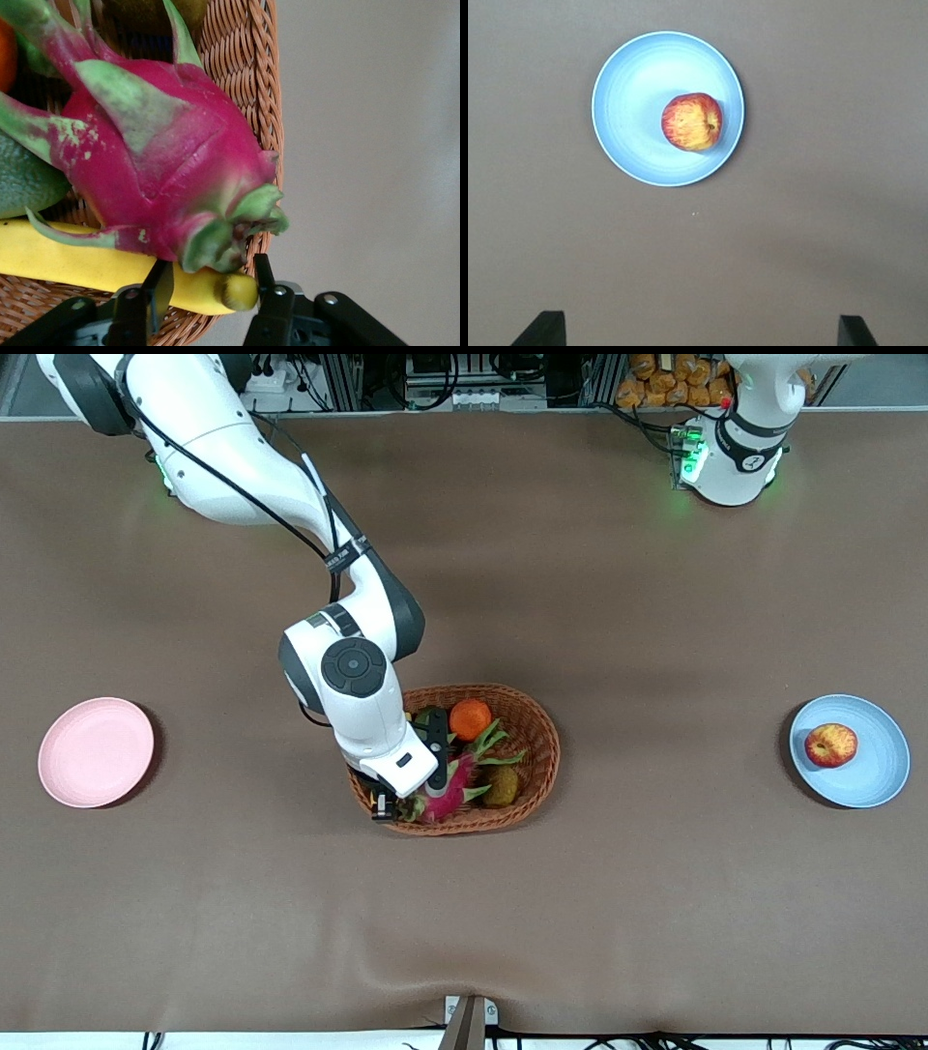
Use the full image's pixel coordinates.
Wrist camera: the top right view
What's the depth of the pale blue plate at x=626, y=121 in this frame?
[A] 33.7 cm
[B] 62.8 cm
B
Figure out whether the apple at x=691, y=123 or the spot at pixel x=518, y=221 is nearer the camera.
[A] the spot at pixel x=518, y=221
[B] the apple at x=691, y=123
B
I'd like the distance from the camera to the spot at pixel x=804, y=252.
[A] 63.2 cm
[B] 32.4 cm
A
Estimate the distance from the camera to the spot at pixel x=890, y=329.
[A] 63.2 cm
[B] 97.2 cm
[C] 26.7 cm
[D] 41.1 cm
A
